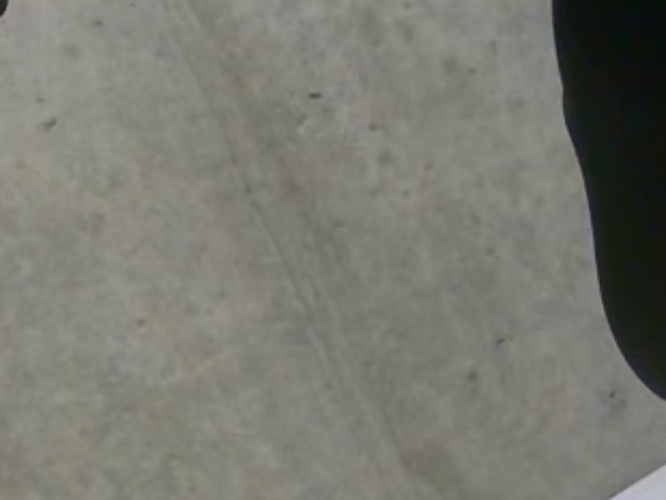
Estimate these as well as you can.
Compute the depth of the concrete floor near (74, 393) in camera coordinates.
Options: 0.63 meters | 1.66 meters | 1.02 meters | 0.39 meters
0.63 meters
How much distance separates the camera from pixel (145, 350)?
Options: 0.65 meters | 0.95 meters | 1.39 meters
0.65 meters
how far away is the concrete floor near (74, 393) from pixel (542, 267)
Options: 0.20 meters | 0.42 meters | 0.05 meters | 0.10 meters
0.42 meters
whether pixel (44, 89) is farther from the viewer than pixel (542, 267)
Options: Yes | No
No
In the actual world, pixel (411, 393) is how far from pixel (286, 355)?
Options: 0.22 meters | 0.42 meters | 0.82 meters | 0.11 meters
0.11 meters
